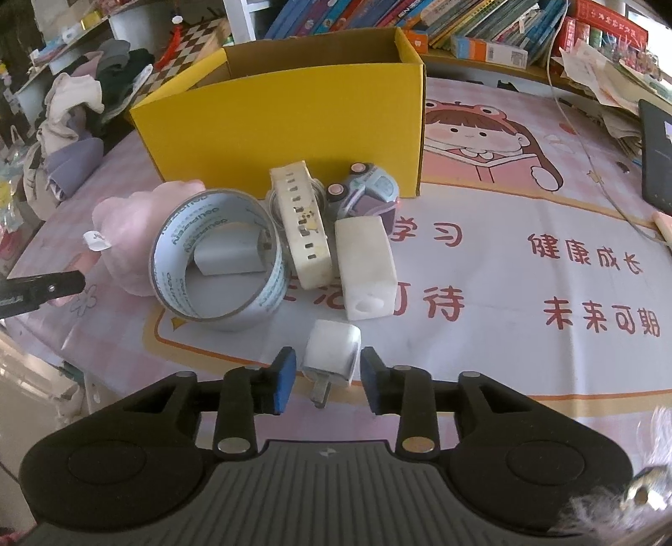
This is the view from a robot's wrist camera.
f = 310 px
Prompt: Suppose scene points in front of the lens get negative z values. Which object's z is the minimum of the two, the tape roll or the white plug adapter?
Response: The tape roll.

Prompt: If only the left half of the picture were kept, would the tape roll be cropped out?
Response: No.

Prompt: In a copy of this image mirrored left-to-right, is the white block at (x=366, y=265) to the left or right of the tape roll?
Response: Left.

